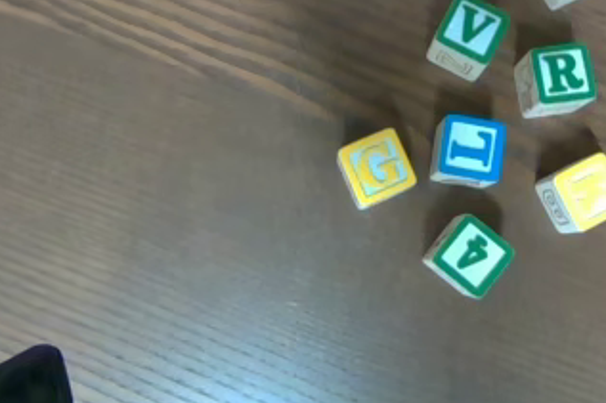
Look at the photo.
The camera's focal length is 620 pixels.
Operator: To put the cube at (469, 256) at the block at (371, 161), which way in the frame must it move? Answer with up or down.
Robot: Up
Operator: Does the cube at (469, 256) need to be pushed right or left to be horizontally centred in the photo?
Robot: Left
Operator: left or right: which way does the block at (371, 161) go to reach the cube at (469, 256)?
Robot: Right
Operator: Looking at this image, is the cube at (469, 256) too wide for a gripper whose fingers open to 16 mm? (Y/N)
Robot: Y
